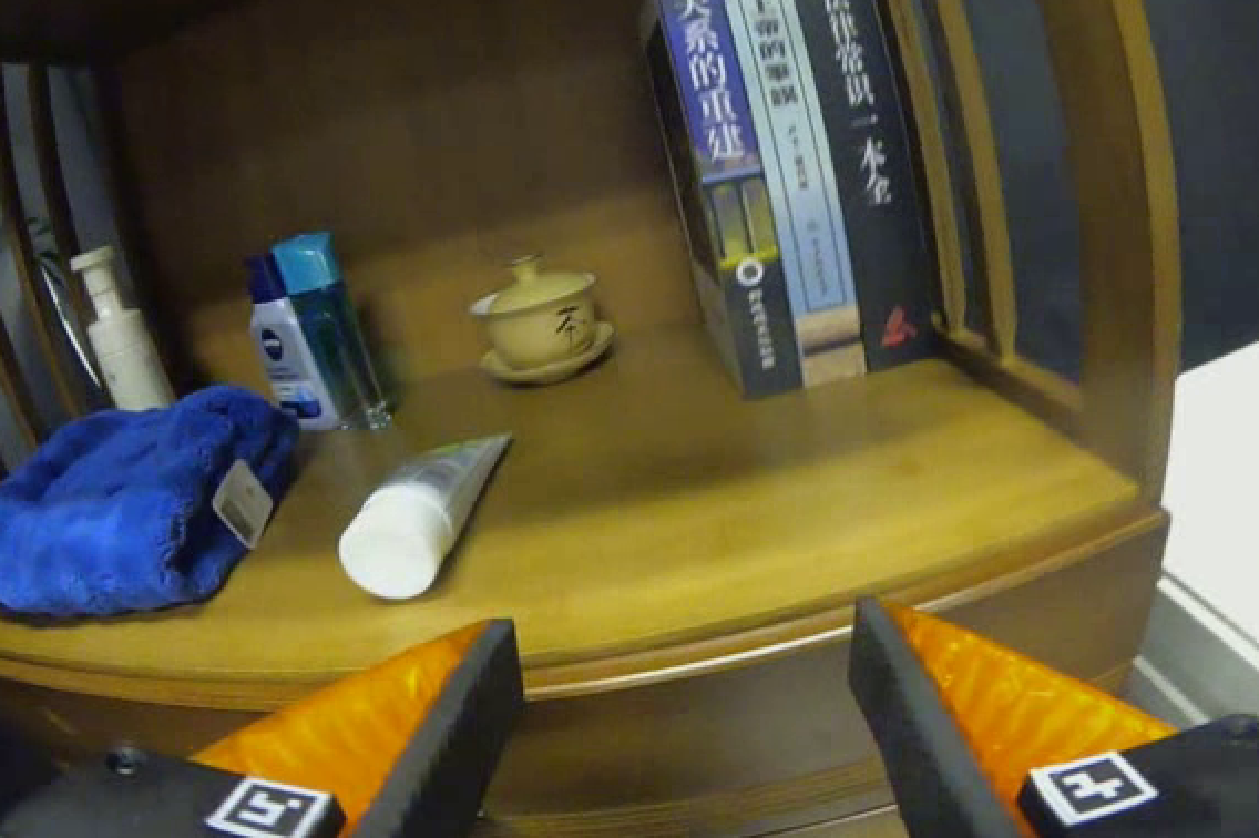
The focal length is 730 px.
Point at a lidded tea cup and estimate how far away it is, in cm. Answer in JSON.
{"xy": [541, 318], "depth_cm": 46.4}
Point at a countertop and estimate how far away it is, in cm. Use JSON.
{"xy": [743, 506], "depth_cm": 27.3}
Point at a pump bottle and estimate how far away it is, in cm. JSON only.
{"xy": [123, 333], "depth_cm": 42.0}
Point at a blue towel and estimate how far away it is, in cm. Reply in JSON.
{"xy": [123, 511], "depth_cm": 25.1}
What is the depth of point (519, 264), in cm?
48.2
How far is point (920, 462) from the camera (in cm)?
27.3
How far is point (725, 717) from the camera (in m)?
0.199
